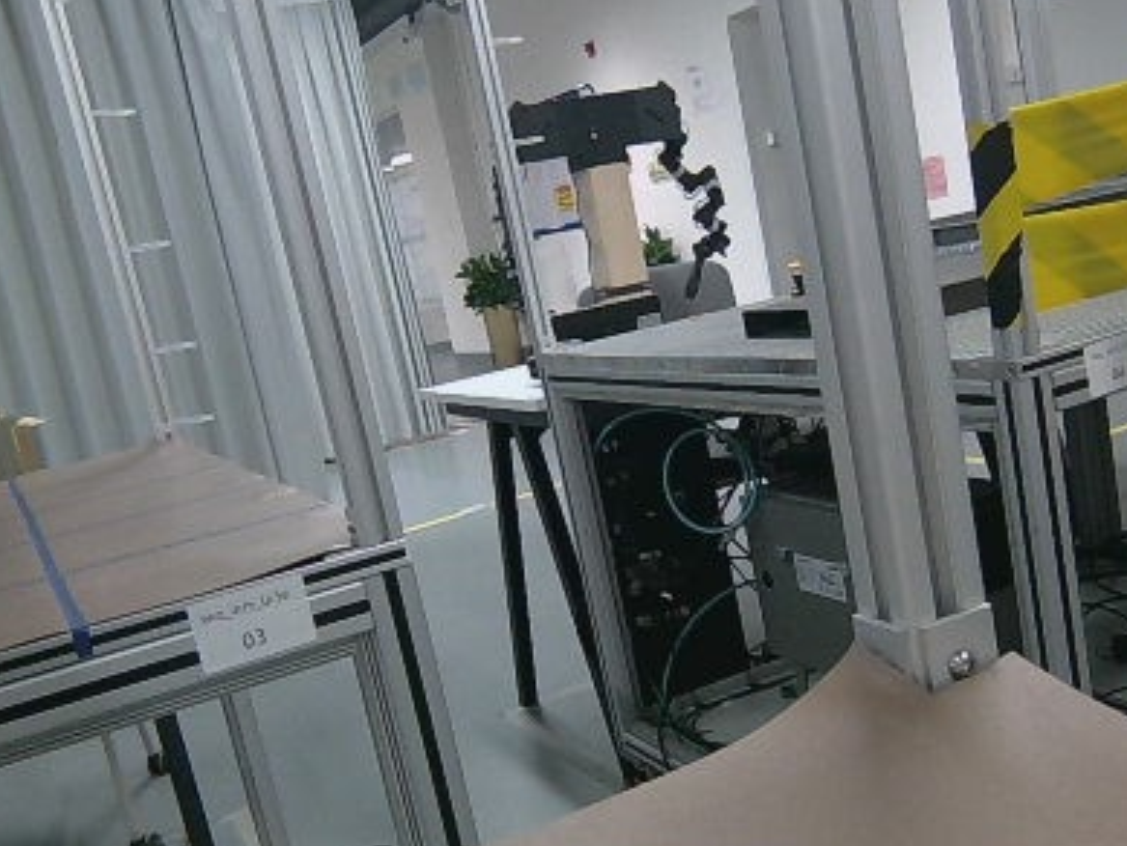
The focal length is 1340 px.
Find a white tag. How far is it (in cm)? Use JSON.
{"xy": [256, 630], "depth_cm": 95.8}
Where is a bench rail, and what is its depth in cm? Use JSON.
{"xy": [24, 711], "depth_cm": 88.5}
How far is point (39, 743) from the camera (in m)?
0.900
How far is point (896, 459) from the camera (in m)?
0.420
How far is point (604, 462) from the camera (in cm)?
241.5
